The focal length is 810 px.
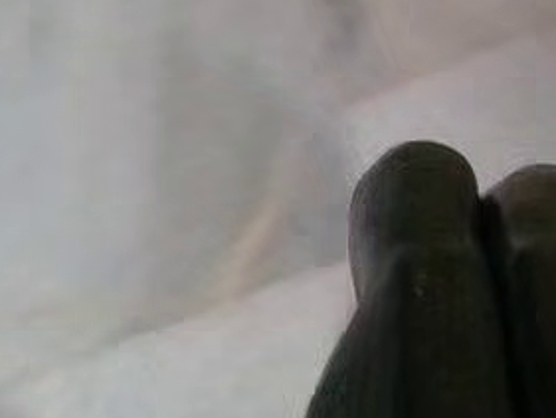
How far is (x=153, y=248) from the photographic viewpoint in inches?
26.47

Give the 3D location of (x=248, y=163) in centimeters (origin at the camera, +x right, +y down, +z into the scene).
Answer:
(-2.5, -3.8, 68.0)

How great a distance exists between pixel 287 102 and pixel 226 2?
11.1 centimetres

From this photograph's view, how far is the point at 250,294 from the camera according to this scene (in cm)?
66.1

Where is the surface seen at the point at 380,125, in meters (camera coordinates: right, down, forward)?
(0.086, -0.071, 0.683)

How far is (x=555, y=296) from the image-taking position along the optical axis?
0.214ft

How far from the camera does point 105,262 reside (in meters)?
0.673

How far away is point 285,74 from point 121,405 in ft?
0.971

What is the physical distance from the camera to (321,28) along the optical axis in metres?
0.709

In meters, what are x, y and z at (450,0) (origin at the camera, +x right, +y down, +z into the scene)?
(0.154, -0.189, 0.714)

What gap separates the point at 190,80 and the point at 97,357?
237mm

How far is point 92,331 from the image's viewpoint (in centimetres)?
66.3

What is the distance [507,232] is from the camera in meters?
0.079

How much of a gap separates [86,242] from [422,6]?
0.350 metres

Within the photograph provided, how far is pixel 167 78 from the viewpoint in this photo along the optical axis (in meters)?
0.711

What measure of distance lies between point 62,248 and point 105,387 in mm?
115

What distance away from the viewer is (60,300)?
2.195 feet

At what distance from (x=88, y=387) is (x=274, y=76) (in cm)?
28.9
